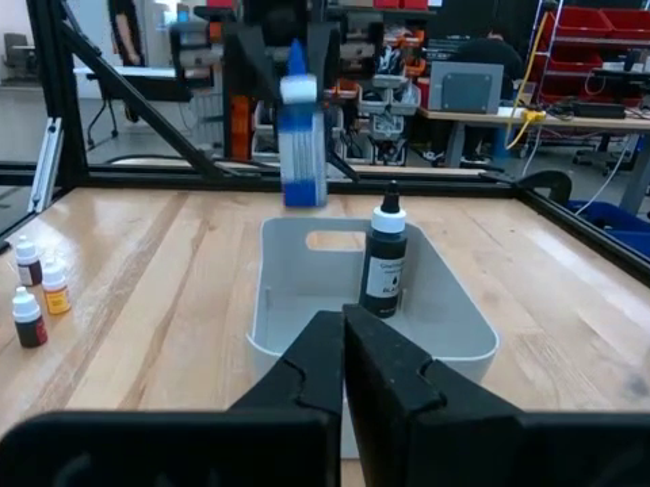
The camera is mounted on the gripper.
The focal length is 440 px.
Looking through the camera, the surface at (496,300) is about 44.2 cm away.
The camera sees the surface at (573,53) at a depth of 370.2 cm.
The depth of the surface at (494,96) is 213.5 cm.
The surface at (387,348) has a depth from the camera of 7.9 cm.
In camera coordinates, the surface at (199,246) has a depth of 50.5 cm.
